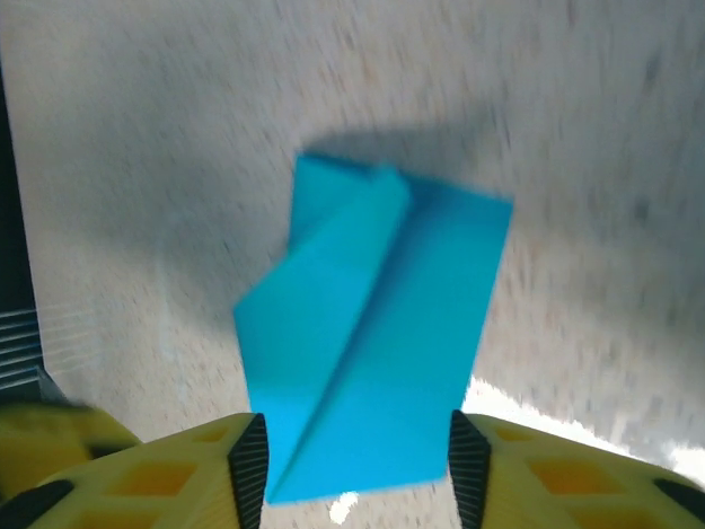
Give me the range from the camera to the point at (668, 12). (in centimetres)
I'd estimate 9.7 centimeters.
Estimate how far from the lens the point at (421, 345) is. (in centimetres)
Maybe 15.5 centimeters.
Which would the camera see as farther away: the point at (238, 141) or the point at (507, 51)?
The point at (238, 141), by depth.
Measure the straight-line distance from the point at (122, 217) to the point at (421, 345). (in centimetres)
roughly 28.2 centimeters
